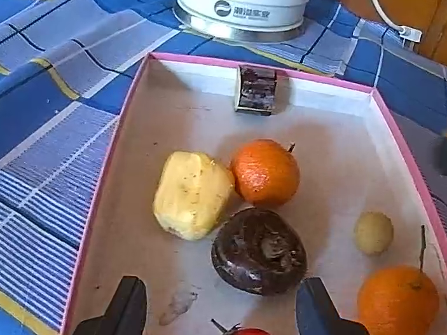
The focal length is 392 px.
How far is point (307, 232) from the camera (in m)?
0.22
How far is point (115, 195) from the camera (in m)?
0.21
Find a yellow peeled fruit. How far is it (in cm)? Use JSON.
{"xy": [192, 195], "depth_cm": 19.5}
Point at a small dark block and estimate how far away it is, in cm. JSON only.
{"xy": [256, 90], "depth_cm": 26.8}
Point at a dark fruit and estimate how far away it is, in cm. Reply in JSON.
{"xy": [259, 260], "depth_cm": 17.4}
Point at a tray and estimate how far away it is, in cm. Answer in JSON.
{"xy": [348, 147], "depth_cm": 28.1}
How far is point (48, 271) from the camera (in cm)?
17.8
